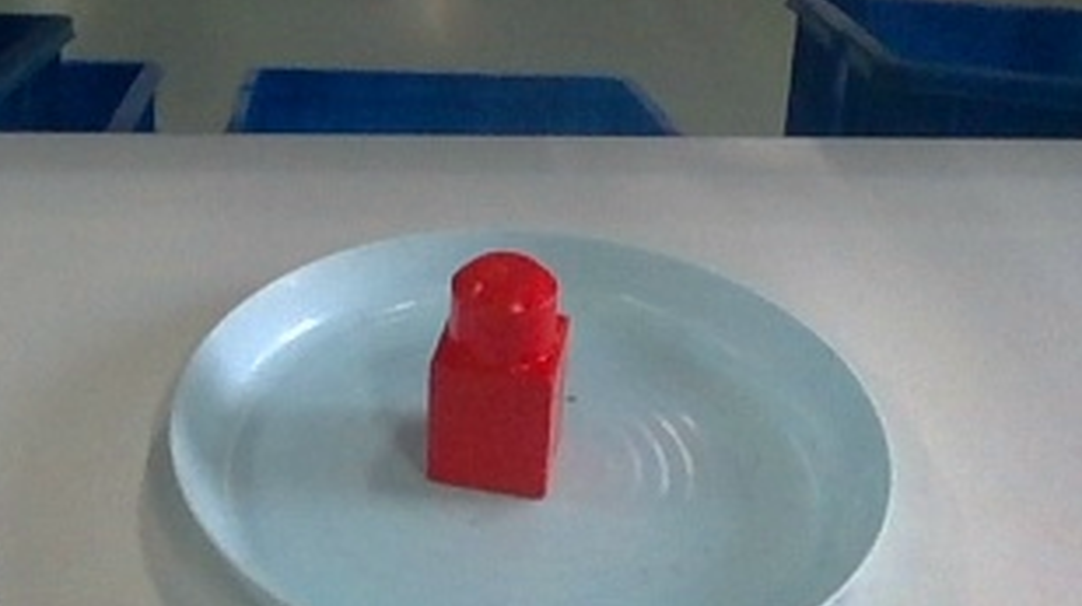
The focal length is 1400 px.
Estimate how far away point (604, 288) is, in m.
0.433
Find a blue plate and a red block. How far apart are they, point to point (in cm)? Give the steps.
Blue plate: at (716, 502), depth ≈ 35.9 cm
Red block: at (498, 362), depth ≈ 34.5 cm
Offset across the image ≈ 6.7 cm
Depth offset = 35.9 − 34.5 = 1.4 cm
Straight-line distance = √(offset across the image² + depth offset²) = √(6.7² + 1.4²) = 6.8 cm
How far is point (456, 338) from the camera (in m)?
0.350
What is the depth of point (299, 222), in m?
0.479
